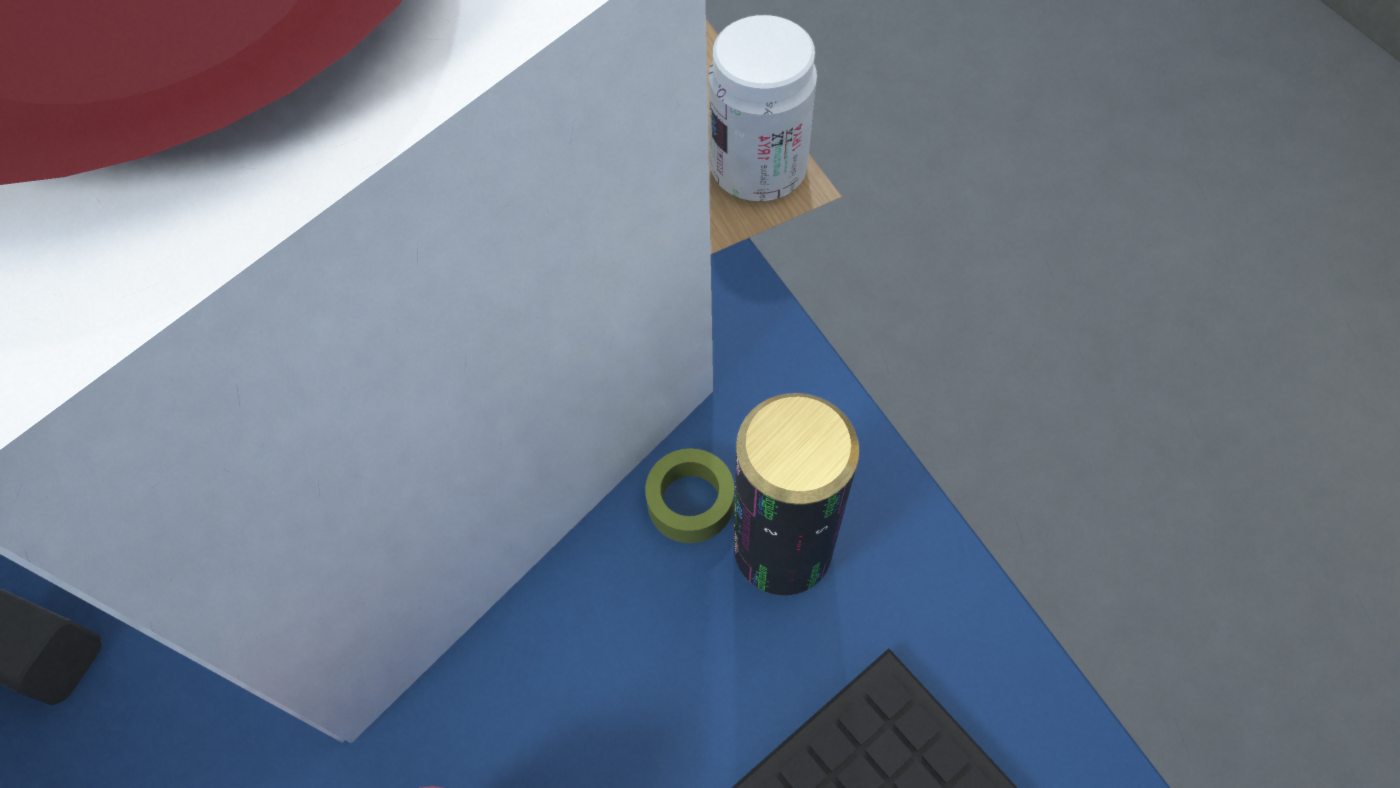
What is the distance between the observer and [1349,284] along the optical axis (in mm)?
1532

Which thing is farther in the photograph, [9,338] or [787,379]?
[787,379]

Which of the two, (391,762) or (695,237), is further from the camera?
(391,762)

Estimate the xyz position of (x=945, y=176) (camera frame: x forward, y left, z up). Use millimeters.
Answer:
(1648, -396, 351)

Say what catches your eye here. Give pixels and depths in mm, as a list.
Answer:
- can (791,490): 427 mm

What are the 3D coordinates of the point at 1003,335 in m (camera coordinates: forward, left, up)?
(1.502, -0.446, 0.086)

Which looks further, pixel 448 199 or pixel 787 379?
pixel 787 379

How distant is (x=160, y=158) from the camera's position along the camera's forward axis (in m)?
0.289

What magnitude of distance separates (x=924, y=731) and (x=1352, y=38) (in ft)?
5.977

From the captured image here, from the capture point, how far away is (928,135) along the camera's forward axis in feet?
5.548

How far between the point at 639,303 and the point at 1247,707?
1.126 m

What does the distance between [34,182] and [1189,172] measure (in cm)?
169.5

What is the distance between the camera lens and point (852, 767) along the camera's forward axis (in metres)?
0.485

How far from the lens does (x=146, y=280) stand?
26.9cm

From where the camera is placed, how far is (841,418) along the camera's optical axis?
44.3 centimetres

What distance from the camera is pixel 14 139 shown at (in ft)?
0.910

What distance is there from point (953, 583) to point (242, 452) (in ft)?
1.211

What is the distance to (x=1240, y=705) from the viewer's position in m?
1.242
